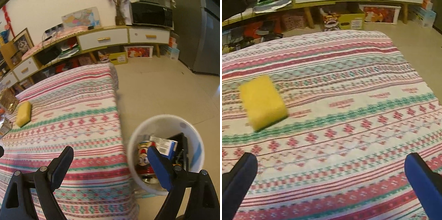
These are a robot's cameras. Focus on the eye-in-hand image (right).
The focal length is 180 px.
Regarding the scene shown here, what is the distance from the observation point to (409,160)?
10.0 centimetres

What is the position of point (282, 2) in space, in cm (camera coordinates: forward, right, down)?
(82.4, -28.1, -60.3)

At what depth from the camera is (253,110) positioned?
0.787 feet

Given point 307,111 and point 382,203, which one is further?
point 307,111

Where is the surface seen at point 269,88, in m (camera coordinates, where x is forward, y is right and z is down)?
(0.266, -0.100, -0.035)

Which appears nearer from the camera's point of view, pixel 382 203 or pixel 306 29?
pixel 382 203

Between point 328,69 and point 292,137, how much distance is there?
15.6 cm

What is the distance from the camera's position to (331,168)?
21.8cm

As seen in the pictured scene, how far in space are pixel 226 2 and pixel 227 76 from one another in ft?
2.794

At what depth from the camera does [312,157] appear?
22.8cm

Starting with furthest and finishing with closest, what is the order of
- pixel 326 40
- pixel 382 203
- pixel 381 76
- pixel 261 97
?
pixel 326 40 → pixel 381 76 → pixel 261 97 → pixel 382 203

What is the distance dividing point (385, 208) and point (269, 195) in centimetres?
14.4

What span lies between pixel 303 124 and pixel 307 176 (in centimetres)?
8.0

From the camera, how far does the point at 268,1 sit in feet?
2.681

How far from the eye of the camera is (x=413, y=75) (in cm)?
34.2

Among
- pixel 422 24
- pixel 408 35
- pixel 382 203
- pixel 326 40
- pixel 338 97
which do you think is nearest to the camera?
pixel 382 203

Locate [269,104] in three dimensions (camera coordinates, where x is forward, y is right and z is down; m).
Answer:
(0.247, -0.092, -0.008)

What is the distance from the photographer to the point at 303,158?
226mm

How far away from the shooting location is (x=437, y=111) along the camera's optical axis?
0.927 ft

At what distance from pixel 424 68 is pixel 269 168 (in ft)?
3.025

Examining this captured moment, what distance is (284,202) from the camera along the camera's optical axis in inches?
7.41

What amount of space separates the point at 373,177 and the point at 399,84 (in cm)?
18.7

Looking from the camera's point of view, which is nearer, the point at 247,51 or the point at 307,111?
the point at 307,111
